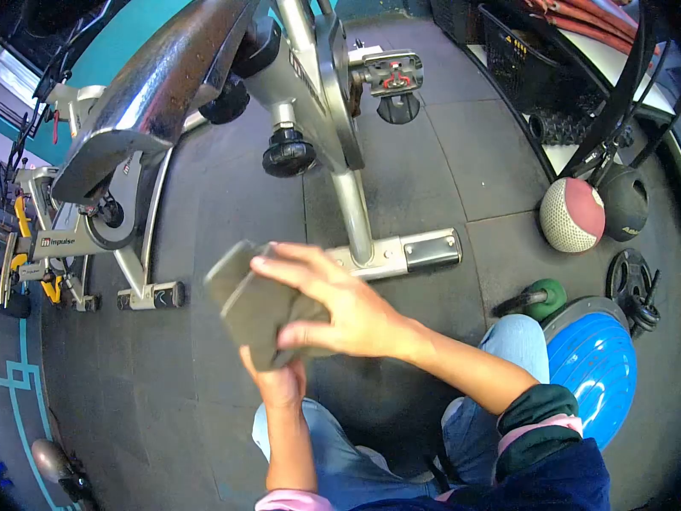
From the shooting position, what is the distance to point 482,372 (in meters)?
0.246

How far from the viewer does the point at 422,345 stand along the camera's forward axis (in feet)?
0.804

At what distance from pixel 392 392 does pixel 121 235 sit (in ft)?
3.750

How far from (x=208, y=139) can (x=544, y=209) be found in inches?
58.32

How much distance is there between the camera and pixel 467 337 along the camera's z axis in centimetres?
64.4

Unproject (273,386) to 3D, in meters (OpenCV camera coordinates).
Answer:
(-0.062, 0.124, 0.220)

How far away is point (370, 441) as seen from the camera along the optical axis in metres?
0.624

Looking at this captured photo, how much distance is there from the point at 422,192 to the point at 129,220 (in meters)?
1.150

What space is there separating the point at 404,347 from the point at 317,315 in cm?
9.1

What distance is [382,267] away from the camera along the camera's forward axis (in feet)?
2.171

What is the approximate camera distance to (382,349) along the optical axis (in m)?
0.237

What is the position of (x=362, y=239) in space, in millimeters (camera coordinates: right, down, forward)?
(54, -39, 655)

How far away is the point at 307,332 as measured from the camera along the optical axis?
22.4 cm

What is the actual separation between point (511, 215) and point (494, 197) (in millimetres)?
84

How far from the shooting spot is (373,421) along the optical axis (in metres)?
0.630

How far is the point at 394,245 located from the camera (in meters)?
0.672

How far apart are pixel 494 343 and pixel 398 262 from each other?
1.113 ft

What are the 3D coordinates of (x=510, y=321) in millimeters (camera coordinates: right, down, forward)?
(294, 113, 372)
